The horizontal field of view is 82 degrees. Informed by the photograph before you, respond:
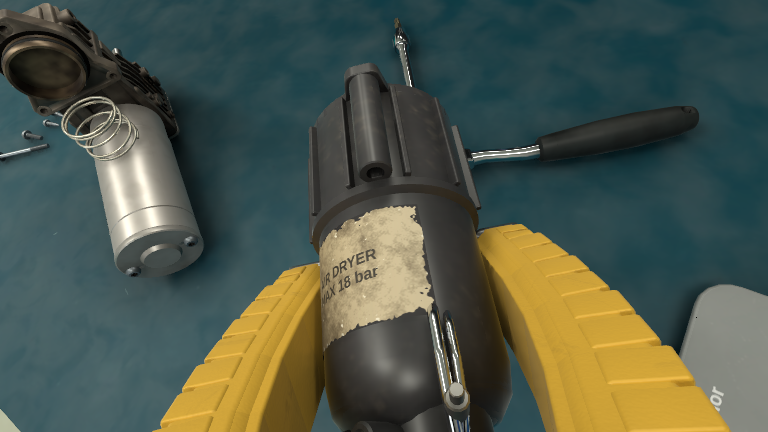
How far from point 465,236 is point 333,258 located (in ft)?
0.134

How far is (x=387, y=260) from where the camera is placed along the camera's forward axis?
0.404ft

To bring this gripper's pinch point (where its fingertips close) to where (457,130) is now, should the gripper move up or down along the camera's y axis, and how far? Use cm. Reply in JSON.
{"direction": "up", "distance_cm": 5.9}

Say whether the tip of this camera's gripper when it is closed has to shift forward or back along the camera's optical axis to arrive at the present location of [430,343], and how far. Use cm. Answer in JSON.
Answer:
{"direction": "back", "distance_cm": 5.7}

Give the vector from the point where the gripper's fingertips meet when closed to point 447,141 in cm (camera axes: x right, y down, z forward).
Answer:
(1.3, -5.1, -1.4)

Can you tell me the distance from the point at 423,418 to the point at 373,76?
0.108 metres

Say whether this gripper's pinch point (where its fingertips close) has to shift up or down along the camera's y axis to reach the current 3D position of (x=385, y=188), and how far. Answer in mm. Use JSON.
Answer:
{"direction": "up", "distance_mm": 33}

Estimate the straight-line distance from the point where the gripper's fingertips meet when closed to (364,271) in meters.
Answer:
0.046

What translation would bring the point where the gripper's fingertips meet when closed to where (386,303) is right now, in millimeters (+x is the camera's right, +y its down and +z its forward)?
(-8, -2, -50)

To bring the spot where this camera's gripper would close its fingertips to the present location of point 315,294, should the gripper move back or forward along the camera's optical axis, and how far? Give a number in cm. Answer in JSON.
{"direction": "back", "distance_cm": 2.2}

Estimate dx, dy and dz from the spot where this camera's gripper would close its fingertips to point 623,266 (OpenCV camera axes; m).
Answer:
(0.153, 0.009, 0.136)

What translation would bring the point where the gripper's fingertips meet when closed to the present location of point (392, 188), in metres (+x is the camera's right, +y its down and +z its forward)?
(-0.006, -0.033, -0.031)

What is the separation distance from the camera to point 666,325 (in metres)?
0.280

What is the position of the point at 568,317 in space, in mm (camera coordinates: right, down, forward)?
(40, 22, 96)

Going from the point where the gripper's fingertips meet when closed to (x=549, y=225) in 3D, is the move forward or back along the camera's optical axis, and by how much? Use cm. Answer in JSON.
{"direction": "forward", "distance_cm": 16.0}

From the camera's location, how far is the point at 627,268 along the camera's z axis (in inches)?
11.84

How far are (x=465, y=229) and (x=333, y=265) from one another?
0.042 metres

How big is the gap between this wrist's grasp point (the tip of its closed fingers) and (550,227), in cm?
19.6

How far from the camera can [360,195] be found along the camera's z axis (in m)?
0.136

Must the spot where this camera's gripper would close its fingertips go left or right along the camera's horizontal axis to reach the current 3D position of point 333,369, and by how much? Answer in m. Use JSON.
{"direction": "left", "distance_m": 0.022}
